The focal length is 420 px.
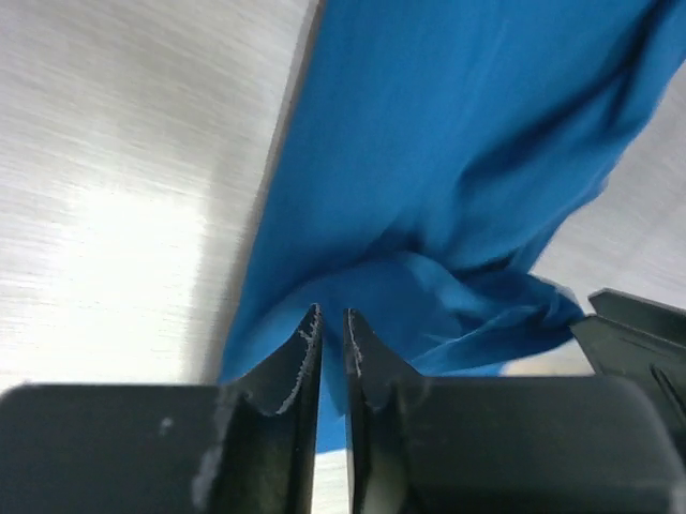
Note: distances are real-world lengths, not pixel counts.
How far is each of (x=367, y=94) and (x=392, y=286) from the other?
0.288 ft

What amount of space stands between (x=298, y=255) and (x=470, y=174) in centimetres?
9.8

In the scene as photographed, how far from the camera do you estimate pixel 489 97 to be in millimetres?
197

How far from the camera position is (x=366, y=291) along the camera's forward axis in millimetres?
197

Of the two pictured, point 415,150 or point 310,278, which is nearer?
point 415,150

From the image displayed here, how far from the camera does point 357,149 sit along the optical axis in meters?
0.19

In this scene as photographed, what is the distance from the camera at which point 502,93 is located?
7.82 inches

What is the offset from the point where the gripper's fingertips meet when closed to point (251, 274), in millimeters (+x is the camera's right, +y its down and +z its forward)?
(-42, -11, 57)

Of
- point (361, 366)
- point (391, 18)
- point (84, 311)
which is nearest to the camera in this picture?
point (361, 366)

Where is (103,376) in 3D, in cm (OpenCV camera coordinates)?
(-12.3, 6.0, 21.4)

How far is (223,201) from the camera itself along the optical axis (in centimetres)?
18.7

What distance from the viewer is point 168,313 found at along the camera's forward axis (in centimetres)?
20.9

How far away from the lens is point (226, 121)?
0.17 meters

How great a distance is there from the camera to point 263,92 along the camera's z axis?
6.57 inches

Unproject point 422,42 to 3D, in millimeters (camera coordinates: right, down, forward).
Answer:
(32, -87, 168)

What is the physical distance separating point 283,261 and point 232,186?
44 millimetres

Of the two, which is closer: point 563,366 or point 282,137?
point 282,137

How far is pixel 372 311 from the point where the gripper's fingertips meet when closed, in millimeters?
47

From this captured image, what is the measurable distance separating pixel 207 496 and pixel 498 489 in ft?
0.07

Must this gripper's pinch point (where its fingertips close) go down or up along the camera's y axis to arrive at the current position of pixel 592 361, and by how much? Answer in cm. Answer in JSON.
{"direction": "down", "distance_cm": 3.2}

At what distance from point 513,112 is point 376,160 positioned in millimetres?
76

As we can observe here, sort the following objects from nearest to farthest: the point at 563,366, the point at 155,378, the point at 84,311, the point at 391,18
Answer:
1. the point at 391,18
2. the point at 84,311
3. the point at 155,378
4. the point at 563,366

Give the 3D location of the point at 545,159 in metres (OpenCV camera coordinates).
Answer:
(0.102, -0.051, 0.211)

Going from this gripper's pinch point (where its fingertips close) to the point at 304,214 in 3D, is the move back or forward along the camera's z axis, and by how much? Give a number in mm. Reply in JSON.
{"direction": "forward", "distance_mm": 46}

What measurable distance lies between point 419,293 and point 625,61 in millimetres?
154

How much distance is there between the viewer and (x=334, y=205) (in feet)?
0.65
